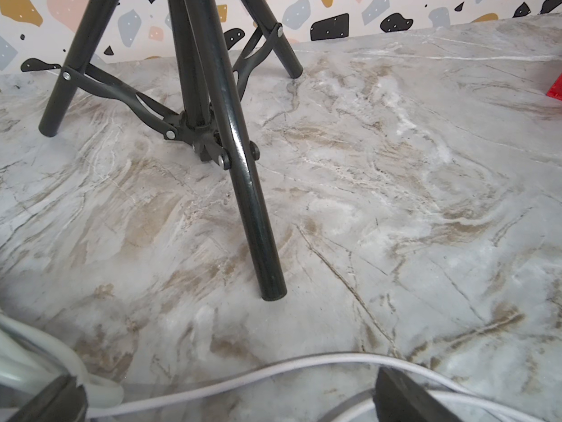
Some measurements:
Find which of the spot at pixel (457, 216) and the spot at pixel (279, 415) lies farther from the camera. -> spot at pixel (457, 216)
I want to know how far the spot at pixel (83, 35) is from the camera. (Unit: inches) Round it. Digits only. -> 8
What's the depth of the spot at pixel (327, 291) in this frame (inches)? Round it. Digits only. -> 8
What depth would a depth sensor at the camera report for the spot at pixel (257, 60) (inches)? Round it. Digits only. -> 11
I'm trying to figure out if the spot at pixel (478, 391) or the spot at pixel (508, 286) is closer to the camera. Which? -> spot at pixel (478, 391)
